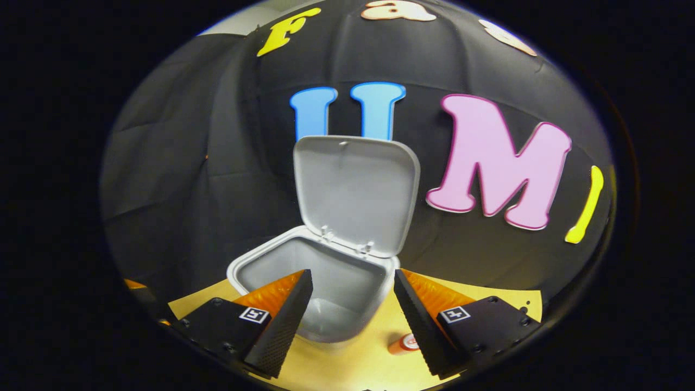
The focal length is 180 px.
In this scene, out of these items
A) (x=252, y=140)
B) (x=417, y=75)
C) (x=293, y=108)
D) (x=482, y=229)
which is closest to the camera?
(x=417, y=75)

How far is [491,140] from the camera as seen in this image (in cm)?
25.8

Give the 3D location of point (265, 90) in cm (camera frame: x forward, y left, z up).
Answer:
(39.3, 26.3, 39.1)

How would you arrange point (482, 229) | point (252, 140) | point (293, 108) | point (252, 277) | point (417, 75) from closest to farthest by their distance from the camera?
1. point (252, 277)
2. point (417, 75)
3. point (482, 229)
4. point (293, 108)
5. point (252, 140)

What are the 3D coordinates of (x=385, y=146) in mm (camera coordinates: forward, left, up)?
(193, -42, 71)

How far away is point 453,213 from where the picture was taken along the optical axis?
0.38 meters

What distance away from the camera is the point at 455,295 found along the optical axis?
8.3 cm

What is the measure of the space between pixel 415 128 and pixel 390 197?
0.23 m

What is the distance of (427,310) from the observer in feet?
0.24

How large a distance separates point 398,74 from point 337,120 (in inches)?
8.30

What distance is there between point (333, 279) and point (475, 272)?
0.47 meters

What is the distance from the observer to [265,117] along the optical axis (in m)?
0.44

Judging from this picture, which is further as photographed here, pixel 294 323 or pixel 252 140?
pixel 252 140

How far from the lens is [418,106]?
312 mm

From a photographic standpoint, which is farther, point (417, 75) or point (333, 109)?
point (333, 109)

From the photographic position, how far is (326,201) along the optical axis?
0.28 meters

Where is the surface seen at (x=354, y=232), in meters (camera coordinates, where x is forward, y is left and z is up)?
(0.278, -0.008, -0.059)

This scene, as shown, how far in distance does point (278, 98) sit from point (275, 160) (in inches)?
9.09

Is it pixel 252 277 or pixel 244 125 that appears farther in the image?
pixel 244 125

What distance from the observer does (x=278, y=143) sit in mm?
484

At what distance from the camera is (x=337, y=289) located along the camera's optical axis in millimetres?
360

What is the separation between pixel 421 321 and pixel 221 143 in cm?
70.7

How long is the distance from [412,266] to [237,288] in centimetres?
54.5
